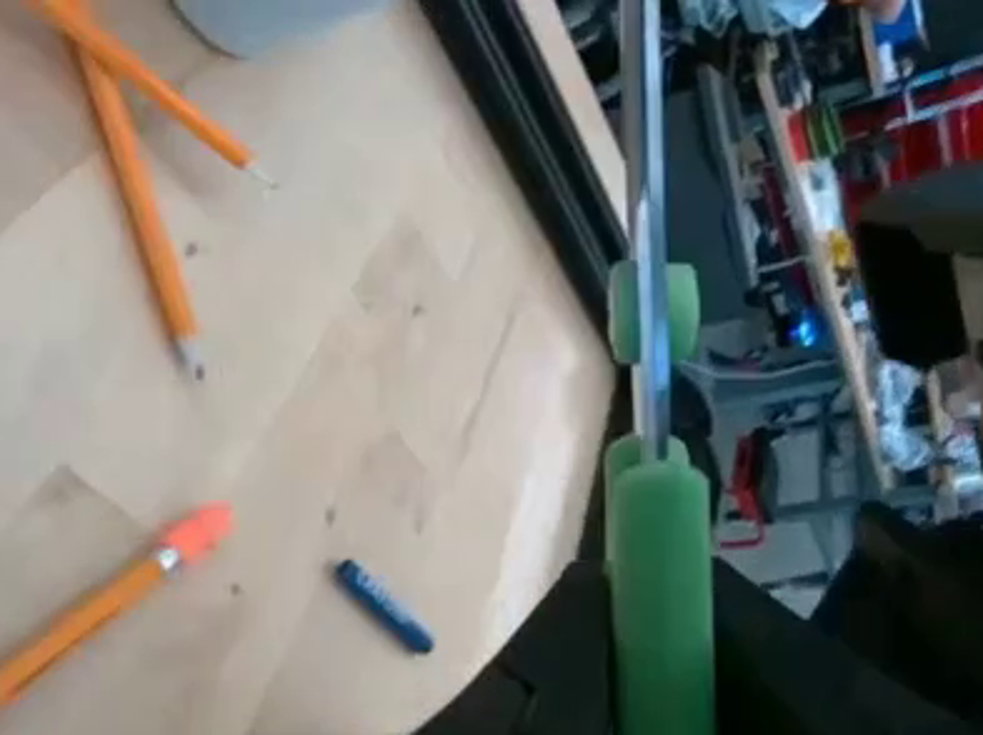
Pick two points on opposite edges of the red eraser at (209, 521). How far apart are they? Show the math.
Actual size: about 2.0 cm
Edge pixels: (179, 549), (227, 506)
Apparent size = sqrt((227 - 179)^2 + (549 - 506)^2) = 64 px
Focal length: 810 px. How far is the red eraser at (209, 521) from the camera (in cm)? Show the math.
Depth = focal length * actual size / apparent size = 810 * 2.0 / 64 = 25.3 cm
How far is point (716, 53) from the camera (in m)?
1.86
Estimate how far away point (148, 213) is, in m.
0.24
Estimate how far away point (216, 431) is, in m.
0.26
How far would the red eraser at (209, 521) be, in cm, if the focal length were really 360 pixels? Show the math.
Depth = focal length * actual size / apparent size = 360 * 2.0 / 64 = 11.2 cm
